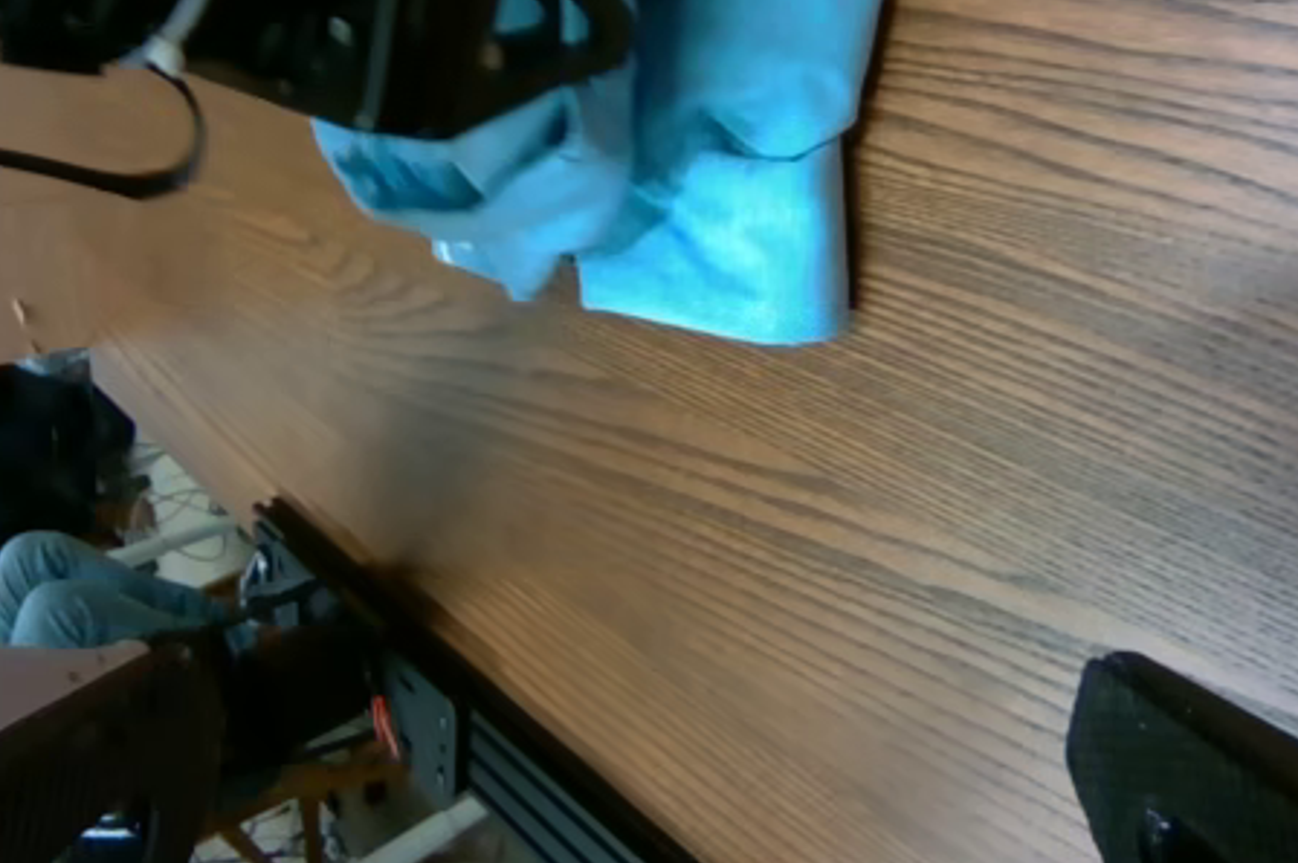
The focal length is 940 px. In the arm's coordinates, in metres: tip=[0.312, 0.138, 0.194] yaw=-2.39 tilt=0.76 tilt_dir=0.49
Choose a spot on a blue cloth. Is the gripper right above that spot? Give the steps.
Blue cloth: pixel (662, 175)
Spot straight below the gripper: (1182, 346)
Gap right in the picture ≈ -0.153 m
Gap up in the picture ≈ 0.038 m
Picture right, in the arm's axes = (cos(yaw), sin(yaw)) = (cos(-2.39), sin(-2.39)) = (-0.731, -0.683)
Picture up, in the arm's axes = (-sin(yaw), cos(yaw)) = (0.683, -0.731)
Move = gap right × picture right + gap up × picture up = -0.153 × (-0.731, -0.683) + 0.038 × (0.683, -0.731) = (0.138, 0.077) m
Goal = tip + move = (0.312, 0.138) + (0.138, 0.077) = (0.450, 0.215) m
Length of the move = √(0.138² + 0.077²) = 0.158 m
Lined up (within 0.02 m)? 0.158 ≥ 0.02, so no
